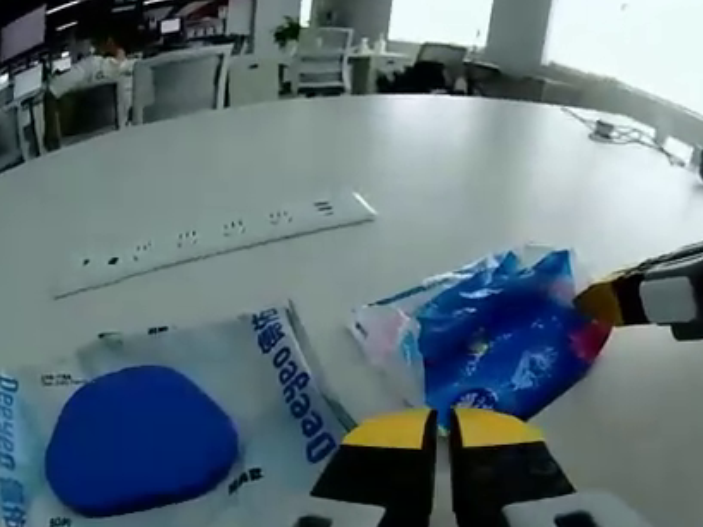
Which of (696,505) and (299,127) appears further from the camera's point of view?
(299,127)

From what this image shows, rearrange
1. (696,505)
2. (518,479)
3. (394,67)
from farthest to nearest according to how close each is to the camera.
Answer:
(394,67), (696,505), (518,479)

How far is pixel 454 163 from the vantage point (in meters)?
0.443

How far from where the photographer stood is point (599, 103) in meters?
1.707

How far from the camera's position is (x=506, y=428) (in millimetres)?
90

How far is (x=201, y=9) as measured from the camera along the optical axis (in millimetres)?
4216

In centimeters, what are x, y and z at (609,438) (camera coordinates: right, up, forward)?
(12.4, -9.2, 13.4)

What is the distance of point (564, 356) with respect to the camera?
0.169 metres

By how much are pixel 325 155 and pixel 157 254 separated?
0.851ft

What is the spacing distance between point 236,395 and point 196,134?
536 millimetres

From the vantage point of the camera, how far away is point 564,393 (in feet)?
0.531

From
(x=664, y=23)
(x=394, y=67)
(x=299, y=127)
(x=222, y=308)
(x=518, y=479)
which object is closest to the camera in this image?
(x=518, y=479)

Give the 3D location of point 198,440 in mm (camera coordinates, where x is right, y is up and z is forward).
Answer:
(-71, -75, 137)

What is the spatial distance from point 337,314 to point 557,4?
2754 millimetres

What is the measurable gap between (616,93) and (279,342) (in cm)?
235.6

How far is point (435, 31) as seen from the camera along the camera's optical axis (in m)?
2.992

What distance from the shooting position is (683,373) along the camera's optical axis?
6.11 inches

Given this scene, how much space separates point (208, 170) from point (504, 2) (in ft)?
9.578

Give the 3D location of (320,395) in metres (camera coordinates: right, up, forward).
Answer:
(-0.014, -0.054, 0.144)

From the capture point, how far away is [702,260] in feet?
0.321

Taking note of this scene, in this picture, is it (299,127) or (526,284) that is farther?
(299,127)

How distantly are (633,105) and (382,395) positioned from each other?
2279 millimetres

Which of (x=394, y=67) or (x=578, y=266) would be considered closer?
(x=578, y=266)
